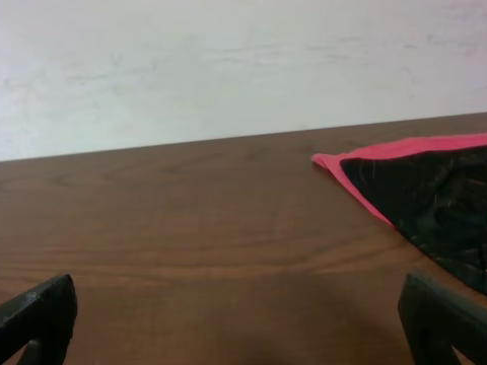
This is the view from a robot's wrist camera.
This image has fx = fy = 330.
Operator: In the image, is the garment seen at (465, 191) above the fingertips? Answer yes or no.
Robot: Yes.
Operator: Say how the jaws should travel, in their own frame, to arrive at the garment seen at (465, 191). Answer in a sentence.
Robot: Move the gripper 0.270 meters right, 0.100 meters down and 0.276 meters forward.
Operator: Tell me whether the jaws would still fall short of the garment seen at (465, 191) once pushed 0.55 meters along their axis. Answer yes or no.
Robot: No.
